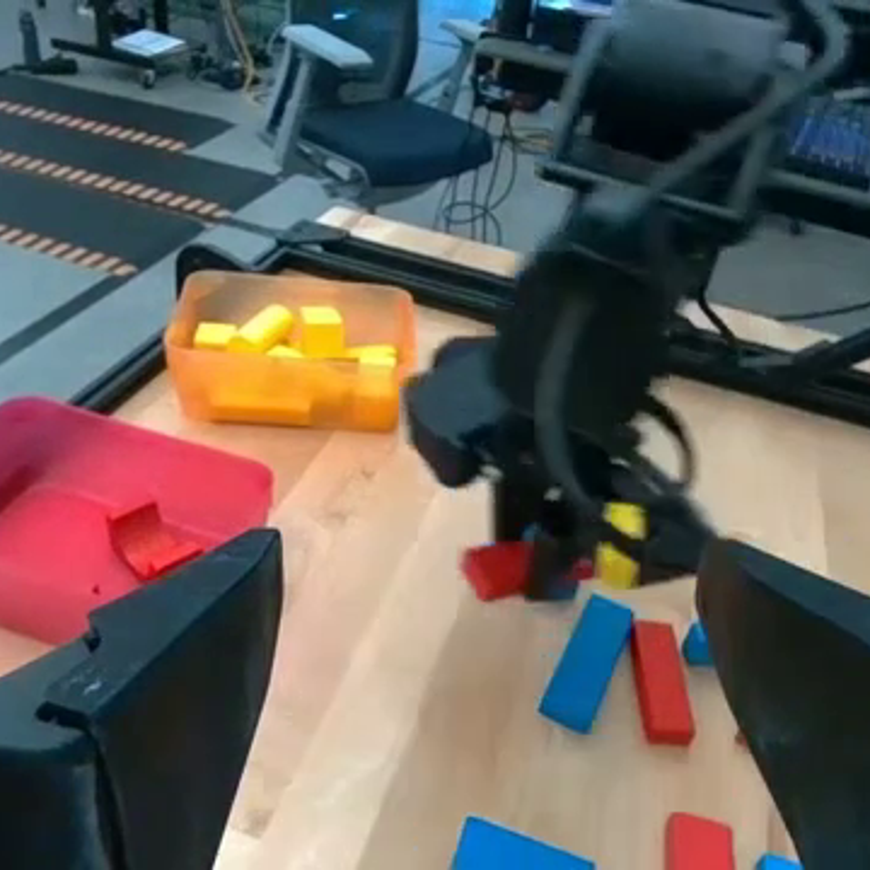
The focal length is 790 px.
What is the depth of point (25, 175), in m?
2.780
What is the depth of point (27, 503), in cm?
50.5
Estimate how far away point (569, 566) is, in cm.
39.5
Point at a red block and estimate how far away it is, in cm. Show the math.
Position in the image: (656, 660)
Edges: (646, 622), (673, 742)
Apparent size = sqrt((673 - 646)^2 + (742 - 622)^2) = 123 px
Physical size: about 7.2 cm
Depth = focal length * physical size / apparent size = 790 * 7.2 / 123 = 46.2 cm
